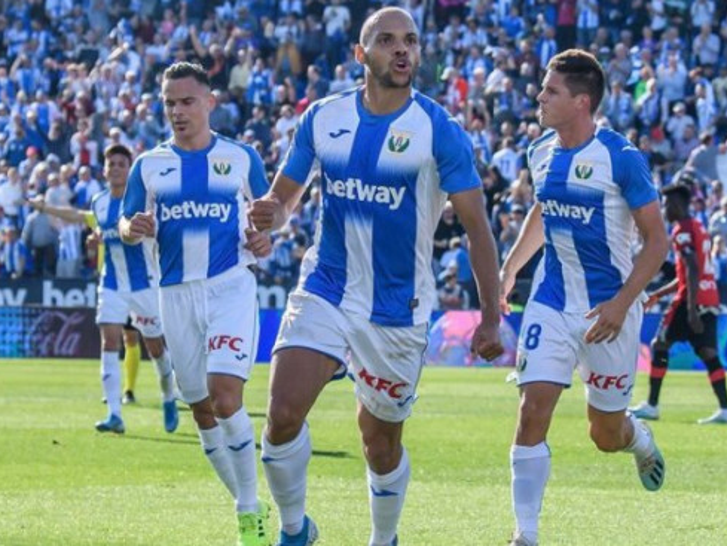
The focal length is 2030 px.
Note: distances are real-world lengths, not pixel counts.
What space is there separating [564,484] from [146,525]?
3.80m

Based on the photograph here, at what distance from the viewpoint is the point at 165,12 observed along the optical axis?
149 feet

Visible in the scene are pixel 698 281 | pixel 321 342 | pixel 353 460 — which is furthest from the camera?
pixel 698 281

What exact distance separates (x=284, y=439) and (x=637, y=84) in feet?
96.7

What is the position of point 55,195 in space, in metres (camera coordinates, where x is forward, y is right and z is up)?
(38.34, -5.79, 1.46)

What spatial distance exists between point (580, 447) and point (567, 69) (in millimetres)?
7257

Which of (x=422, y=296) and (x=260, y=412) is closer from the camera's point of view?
(x=422, y=296)

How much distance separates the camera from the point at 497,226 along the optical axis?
3513cm

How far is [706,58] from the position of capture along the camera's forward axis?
3869 cm

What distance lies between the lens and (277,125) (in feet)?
131

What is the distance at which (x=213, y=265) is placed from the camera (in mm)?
12815

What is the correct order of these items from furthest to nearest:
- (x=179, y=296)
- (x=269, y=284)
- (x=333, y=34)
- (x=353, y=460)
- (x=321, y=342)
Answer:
(x=333, y=34) → (x=269, y=284) → (x=353, y=460) → (x=179, y=296) → (x=321, y=342)

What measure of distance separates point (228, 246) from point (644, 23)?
2829cm

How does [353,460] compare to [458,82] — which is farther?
[458,82]

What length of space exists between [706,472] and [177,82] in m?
5.42

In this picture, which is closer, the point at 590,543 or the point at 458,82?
the point at 590,543

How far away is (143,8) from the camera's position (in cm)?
4608

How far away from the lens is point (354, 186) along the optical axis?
31.8ft

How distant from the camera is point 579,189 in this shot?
1129 centimetres

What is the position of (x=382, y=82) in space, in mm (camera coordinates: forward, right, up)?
(9703, 92, 908)

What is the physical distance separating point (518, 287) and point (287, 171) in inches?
938

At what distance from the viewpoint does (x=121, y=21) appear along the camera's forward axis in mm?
45714

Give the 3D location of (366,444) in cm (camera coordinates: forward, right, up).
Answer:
(995, 1, -84)
